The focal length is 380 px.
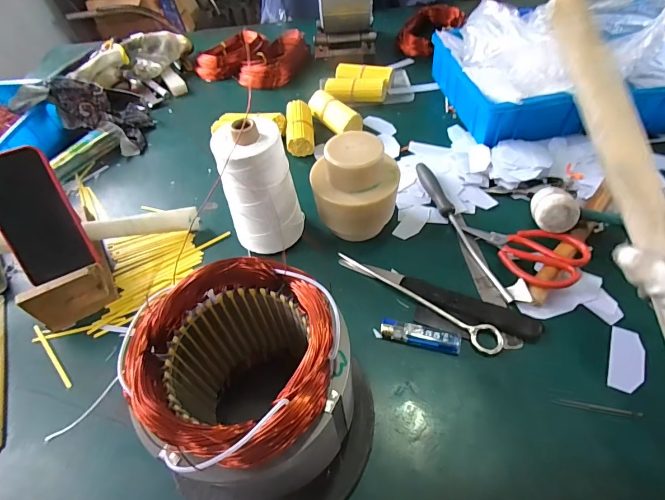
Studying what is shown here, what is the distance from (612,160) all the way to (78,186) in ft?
2.425

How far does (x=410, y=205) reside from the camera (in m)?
0.553

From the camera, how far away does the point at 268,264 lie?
295 mm

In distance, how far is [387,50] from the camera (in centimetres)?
100.5

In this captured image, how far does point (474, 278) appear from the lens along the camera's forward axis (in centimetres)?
46.7

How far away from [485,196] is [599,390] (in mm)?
280

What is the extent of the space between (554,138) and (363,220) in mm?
357

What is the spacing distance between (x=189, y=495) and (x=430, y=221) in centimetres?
42.1

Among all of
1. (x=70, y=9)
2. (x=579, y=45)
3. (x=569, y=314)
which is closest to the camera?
(x=579, y=45)

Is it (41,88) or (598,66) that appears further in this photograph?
(41,88)

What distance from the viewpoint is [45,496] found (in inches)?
13.83

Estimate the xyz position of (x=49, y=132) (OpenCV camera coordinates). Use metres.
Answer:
(-0.513, -0.213, 0.687)

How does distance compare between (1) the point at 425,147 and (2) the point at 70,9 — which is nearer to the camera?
(1) the point at 425,147

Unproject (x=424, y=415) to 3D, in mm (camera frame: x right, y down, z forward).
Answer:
(92, 166, 380)

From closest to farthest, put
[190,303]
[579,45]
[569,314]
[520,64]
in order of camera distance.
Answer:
[190,303] < [579,45] < [569,314] < [520,64]

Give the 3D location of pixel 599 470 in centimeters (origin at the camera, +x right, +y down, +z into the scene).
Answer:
(24.0, 19.7, 34.0)

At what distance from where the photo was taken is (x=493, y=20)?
0.555m

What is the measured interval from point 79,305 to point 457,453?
0.450 metres

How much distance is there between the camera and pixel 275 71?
0.808 metres

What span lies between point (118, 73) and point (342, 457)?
2.832ft

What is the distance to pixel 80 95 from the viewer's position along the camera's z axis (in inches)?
27.08

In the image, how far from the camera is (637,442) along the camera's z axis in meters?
0.345
